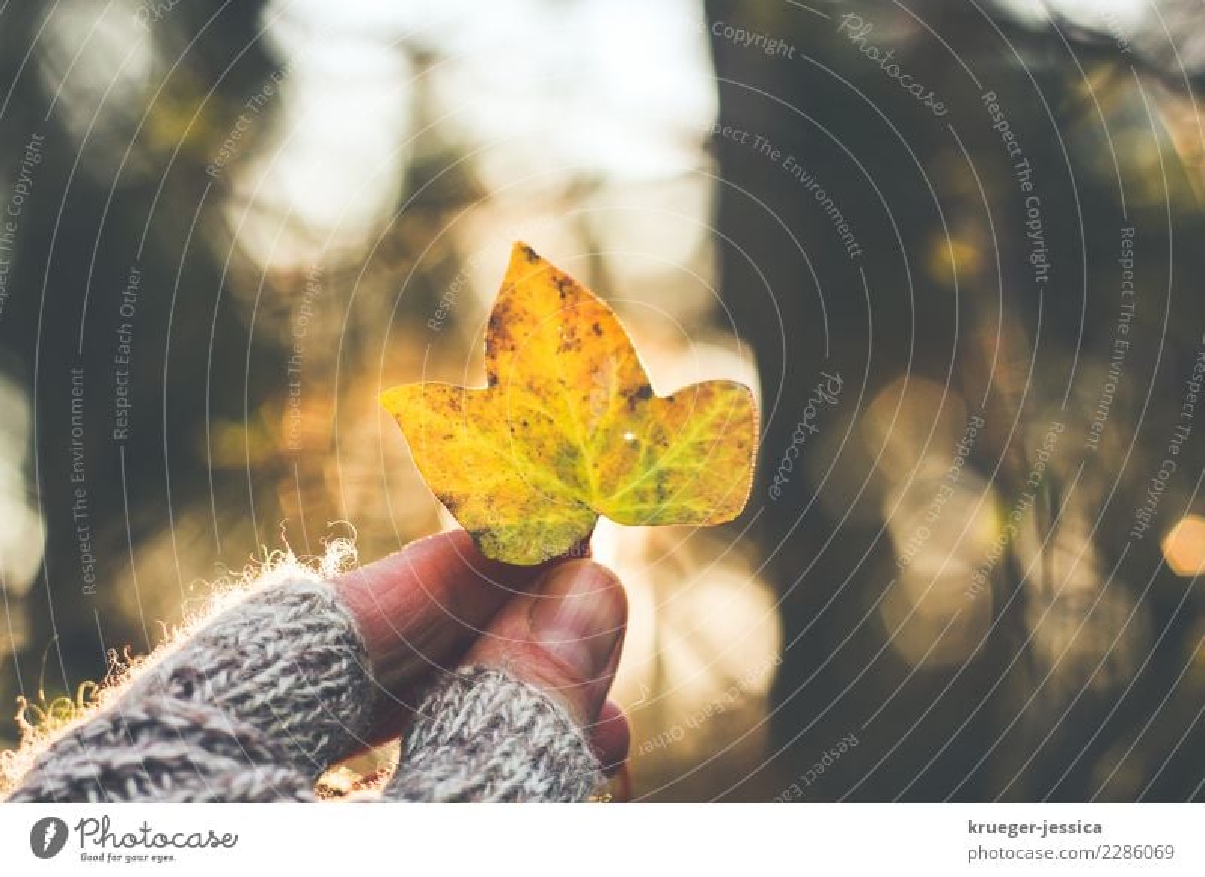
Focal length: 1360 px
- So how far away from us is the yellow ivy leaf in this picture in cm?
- About 23.8 cm.
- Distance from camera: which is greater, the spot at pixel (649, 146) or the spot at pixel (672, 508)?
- The spot at pixel (649, 146).
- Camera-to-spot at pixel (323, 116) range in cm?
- About 32.3 cm.
